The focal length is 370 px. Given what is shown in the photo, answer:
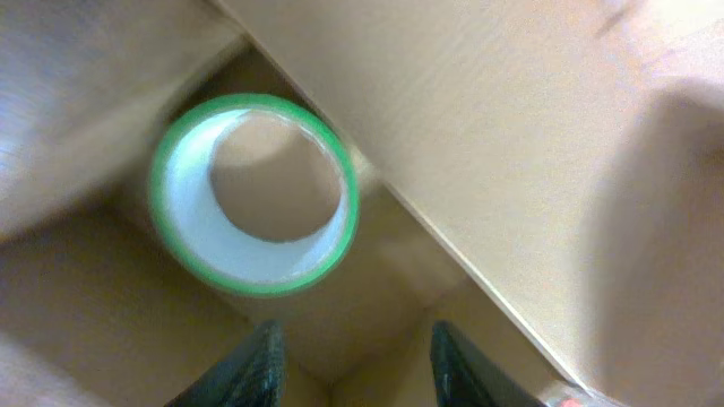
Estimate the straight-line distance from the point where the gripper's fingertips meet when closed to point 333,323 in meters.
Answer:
0.145

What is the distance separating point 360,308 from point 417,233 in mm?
60

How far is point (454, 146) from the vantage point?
0.119 m

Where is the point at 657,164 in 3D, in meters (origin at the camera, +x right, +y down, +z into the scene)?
(0.120, -0.015, 0.146)

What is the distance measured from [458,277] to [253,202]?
0.131m

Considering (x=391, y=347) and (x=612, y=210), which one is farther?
(x=391, y=347)

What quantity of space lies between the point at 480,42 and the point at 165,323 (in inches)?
7.59

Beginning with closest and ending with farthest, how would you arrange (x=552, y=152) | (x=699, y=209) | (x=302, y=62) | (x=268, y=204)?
(x=302, y=62), (x=552, y=152), (x=699, y=209), (x=268, y=204)

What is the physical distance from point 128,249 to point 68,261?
1.25 inches

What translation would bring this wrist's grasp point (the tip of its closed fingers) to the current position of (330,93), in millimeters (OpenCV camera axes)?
(-8, -67, 15)

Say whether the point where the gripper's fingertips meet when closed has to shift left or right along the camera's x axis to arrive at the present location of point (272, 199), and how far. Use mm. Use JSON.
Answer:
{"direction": "left", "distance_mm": 49}

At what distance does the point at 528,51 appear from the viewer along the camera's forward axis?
0.126 metres

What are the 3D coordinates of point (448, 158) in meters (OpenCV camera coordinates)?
(0.029, -0.014, 0.118)

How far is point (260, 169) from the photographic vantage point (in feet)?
0.670

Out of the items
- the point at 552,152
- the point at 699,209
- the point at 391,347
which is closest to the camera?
the point at 552,152

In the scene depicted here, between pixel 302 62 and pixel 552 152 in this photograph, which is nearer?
pixel 302 62

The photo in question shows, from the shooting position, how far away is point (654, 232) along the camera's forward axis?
0.144 m

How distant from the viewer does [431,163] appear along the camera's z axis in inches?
4.60

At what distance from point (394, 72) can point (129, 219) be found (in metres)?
0.177

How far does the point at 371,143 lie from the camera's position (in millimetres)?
112

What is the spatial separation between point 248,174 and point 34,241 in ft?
0.323

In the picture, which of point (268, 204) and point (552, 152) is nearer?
point (552, 152)

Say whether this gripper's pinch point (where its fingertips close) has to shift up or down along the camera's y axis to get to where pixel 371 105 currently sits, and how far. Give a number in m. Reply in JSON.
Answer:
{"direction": "up", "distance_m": 0.064}

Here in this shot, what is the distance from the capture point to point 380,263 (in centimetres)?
22.2

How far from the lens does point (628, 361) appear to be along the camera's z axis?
13.1cm

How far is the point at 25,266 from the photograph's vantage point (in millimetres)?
151

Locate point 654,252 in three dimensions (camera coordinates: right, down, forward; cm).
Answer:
(11.7, 2.0, 14.3)
